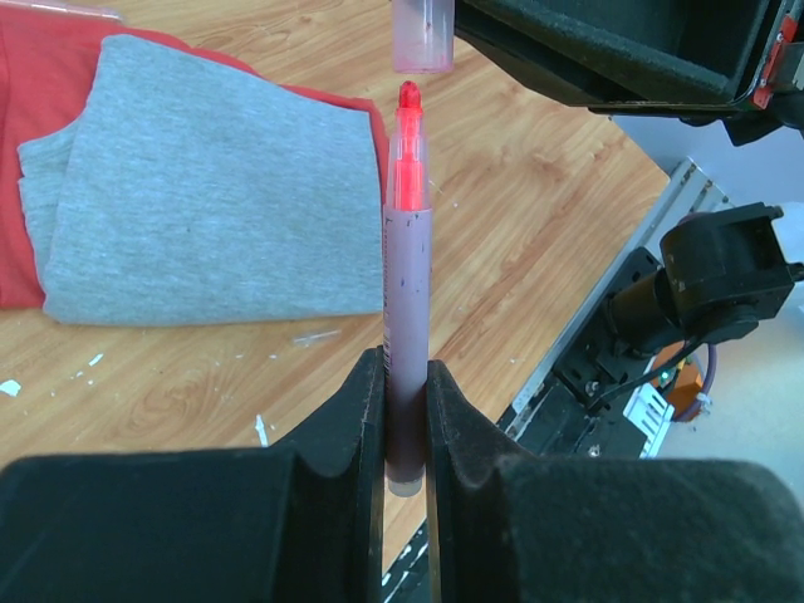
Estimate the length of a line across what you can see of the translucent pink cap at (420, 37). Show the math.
Real span ≈ 1.1 cm
Edge pixels: (393, 37), (452, 37)
Span in the image = 452 − 393 = 59 px
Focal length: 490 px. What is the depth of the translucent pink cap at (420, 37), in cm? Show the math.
Distance = focal length × real span / span in the image = 490 × 1.1 / 59 = 9.1 cm
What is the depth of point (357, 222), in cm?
34.9
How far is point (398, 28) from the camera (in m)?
0.093
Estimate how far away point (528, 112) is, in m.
0.534
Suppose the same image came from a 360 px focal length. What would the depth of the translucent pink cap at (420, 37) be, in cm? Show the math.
Distance = focal length × real span / span in the image = 360 × 1.1 / 59 = 6.7 cm
